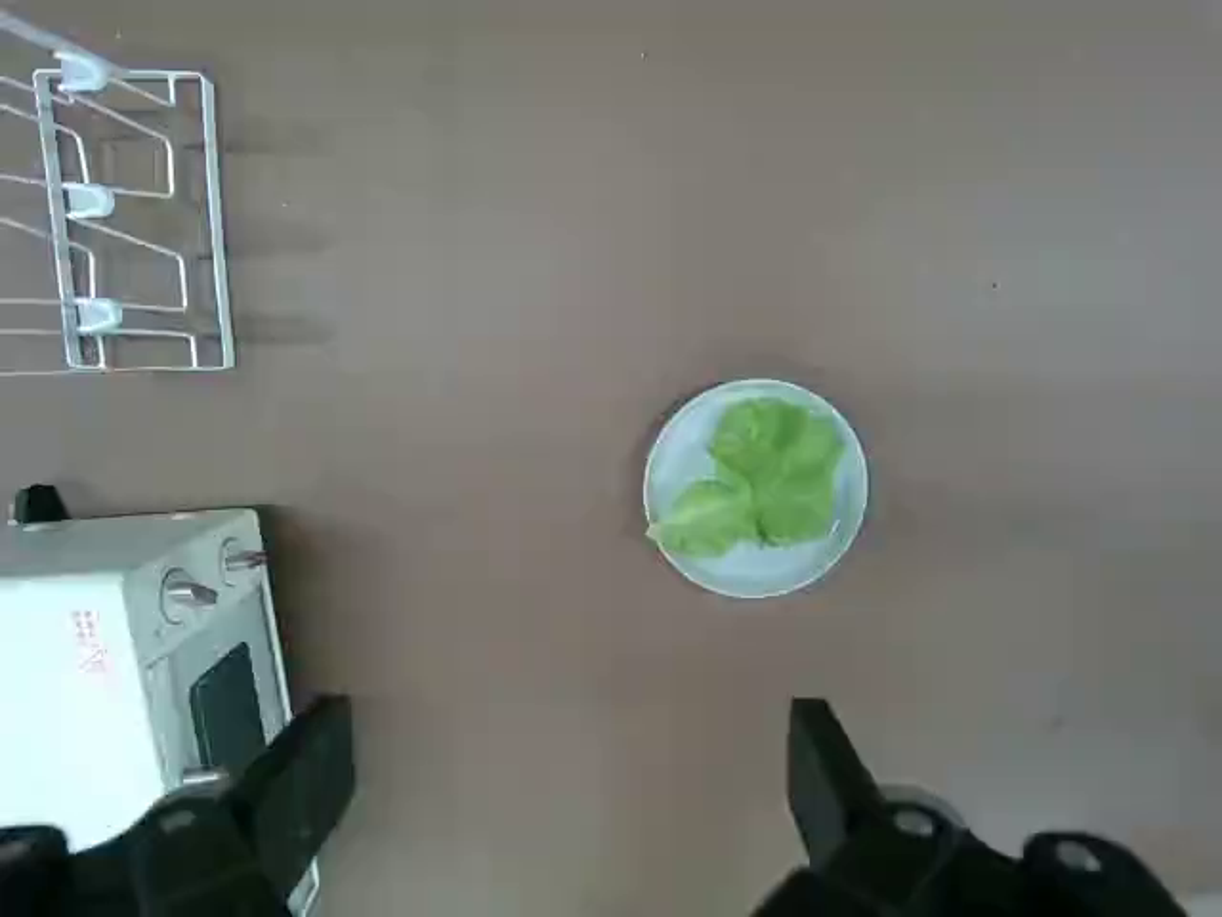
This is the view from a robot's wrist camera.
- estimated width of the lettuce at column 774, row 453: 11.2 centimetres.
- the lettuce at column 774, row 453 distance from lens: 61.9 centimetres.
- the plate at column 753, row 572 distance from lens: 64.0 centimetres.
